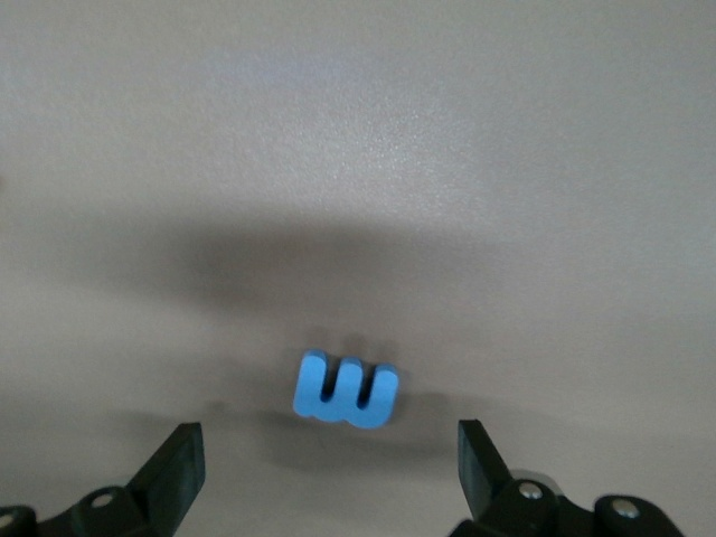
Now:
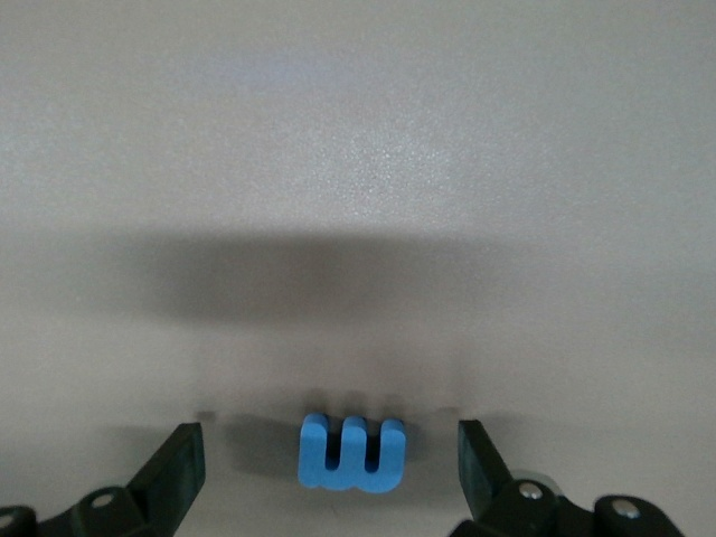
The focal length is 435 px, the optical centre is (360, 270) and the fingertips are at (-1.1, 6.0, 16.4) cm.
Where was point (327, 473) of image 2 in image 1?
[320, 405]
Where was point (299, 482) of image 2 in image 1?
[293, 411]
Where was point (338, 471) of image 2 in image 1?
[331, 404]
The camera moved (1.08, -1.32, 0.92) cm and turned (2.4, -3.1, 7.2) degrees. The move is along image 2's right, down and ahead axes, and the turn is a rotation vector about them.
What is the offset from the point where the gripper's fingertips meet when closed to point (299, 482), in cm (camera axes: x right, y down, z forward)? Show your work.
In image 1: (293, 411)
Lens distortion: small
Corrected for the turn = (293, 411) rotated by (-2.4, 3.1, -7.2) degrees = (336, 436)
Shift in y = 436 - 482 = -46 px
Pixels from centre = 436 - 270 = 166 px
Depth = (focal length × move down - pixels from centre × move ahead) / shift = (435 × (-1.32) - 166 × 0.92) / (-46) = (-574.2 - 152.72) / (-46) = -726.92 / (-46) = 15.8 cm
Right of the camera = (x - centre x) × depth / focal length = (299 - 360) × 15.8 / 435 = -2.2 cm
Down from the camera = (y - centre y) × depth / focal length = (482 - 270) × 15.8 / 435 = 7.7 cm
From the fingertips = (right, down, depth) - fingertips = (-2.2, 7.7, 15.8) - (-1.1, 6.0, 16.4) = (-1.1, 1.7, -0.6) cm
Would closing now pinch that exact spot? maybe
